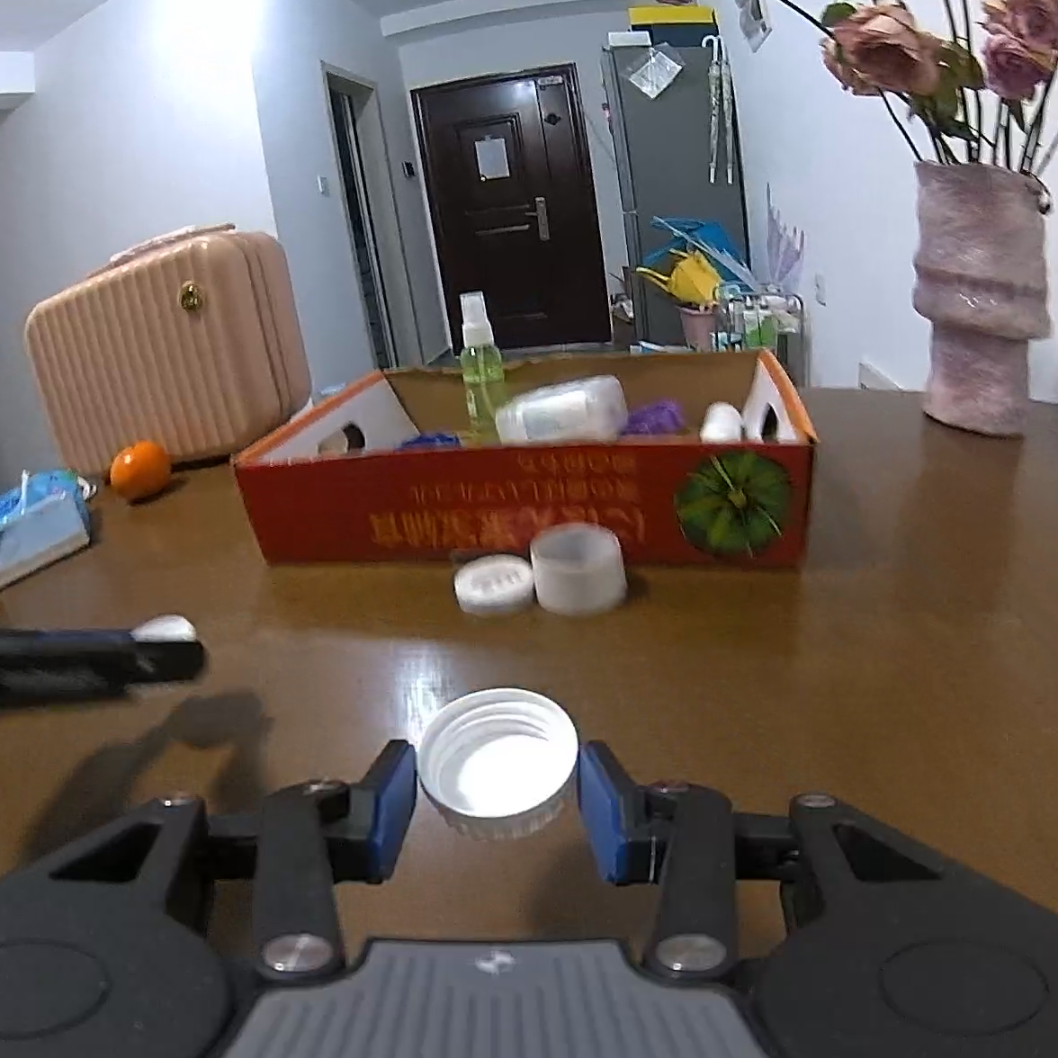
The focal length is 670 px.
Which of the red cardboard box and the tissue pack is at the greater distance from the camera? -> tissue pack
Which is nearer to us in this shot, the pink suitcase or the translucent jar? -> translucent jar
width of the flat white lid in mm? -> 40
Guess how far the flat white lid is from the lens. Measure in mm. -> 337
